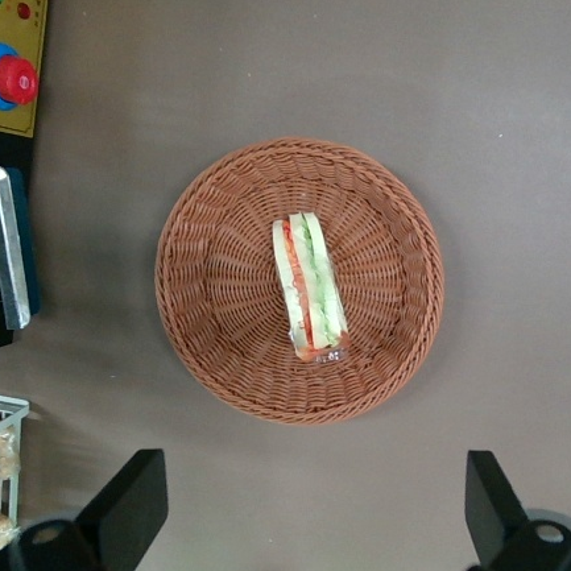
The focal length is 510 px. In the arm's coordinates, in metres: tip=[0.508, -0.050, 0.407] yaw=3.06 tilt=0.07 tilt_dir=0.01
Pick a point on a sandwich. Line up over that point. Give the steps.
Sandwich: pixel (307, 294)
Where the gripper would land: (369, 280)
Gap right in the image ≈ -0.053 m
Gap up in the image ≈ -0.001 m
Image right, in the arm's axes = (cos(yaw), sin(yaw)) = (cos(3.06), sin(3.06)) = (-0.997, 0.082)
Image up, in the arm's axes = (-sin(yaw), cos(yaw)) = (-0.082, -0.997)
Move = gap right × image right + gap up × image up = -0.053 × (-0.997, 0.082) + (-0.001) × (-0.082, -0.997) = (0.053, -0.003) m
Goal = tip + move = (0.508, -0.050) + (0.053, -0.003) = (0.561, -0.053) m
Length of the move = √(0.053² + (-0.003)²) = 0.053 m
Lined up already (within 0.02 m)? 0.053 ≥ 0.02, so no
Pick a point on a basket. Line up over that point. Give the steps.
Basket: pixel (216, 289)
Where the gripper would land: (369, 280)
Gap right in the image ≈ -0.170 m
Gap up in the image ≈ -0.011 m
Image right, in the arm's axes = (cos(yaw), sin(yaw)) = (cos(3.06), sin(3.06)) = (-0.997, 0.082)
Image up, in the arm's axes = (-sin(yaw), cos(yaw)) = (-0.082, -0.997)
Move = gap right × image right + gap up × image up = -0.170 × (-0.997, 0.082) + (-0.011) × (-0.082, -0.997) = (0.170, -0.003) m
Goal = tip + move = (0.508, -0.050) + (0.170, -0.003) = (0.678, -0.053) m
Length of the move = √(0.170² + (-0.003)²) = 0.170 m
Lined up already (within 0.02 m)? 0.170 ≥ 0.02, so no
